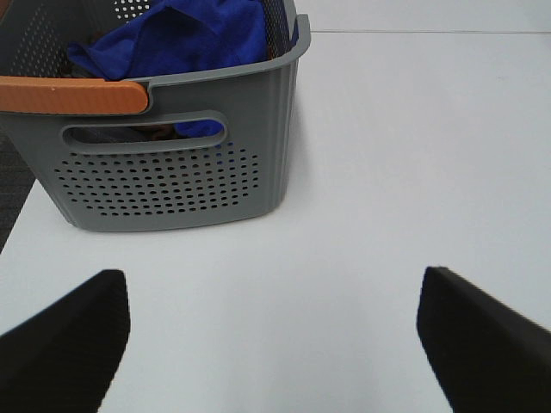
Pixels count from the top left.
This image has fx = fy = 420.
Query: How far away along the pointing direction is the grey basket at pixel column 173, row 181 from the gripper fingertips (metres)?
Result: 0.242 metres
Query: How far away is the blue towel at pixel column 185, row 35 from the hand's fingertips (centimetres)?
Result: 40.7 centimetres
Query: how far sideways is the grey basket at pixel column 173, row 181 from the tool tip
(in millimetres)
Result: 82 millimetres to the left
